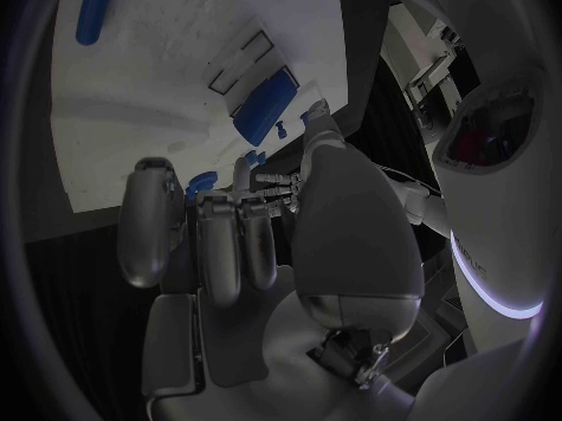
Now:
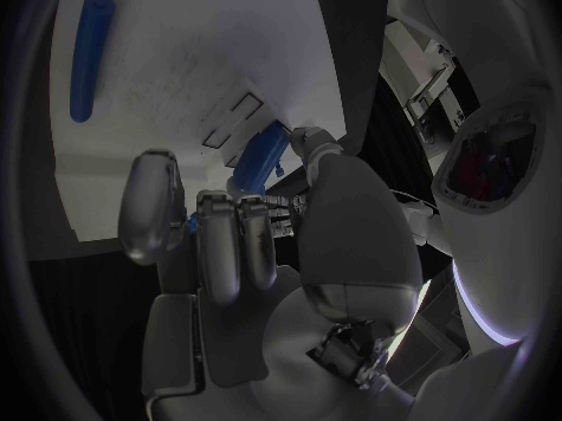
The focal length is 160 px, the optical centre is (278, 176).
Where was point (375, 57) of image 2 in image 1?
[381, 22]
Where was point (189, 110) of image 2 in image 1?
[198, 49]
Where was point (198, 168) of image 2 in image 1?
[200, 122]
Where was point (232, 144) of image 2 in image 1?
[238, 91]
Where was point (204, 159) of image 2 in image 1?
[207, 111]
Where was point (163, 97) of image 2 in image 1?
[173, 30]
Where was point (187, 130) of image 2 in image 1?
[193, 73]
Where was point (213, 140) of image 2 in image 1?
[219, 84]
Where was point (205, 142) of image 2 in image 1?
[211, 85]
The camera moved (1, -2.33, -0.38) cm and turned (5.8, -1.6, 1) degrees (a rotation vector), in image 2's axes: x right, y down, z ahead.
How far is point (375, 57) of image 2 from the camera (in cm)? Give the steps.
Same point in image 1: (381, 22)
Lens distortion: too large to triangulate
Depth ~ 15.0 cm
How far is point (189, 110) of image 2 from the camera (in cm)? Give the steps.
Same point in image 1: (198, 49)
Lens distortion: too large to triangulate
Depth ~ 10.7 cm
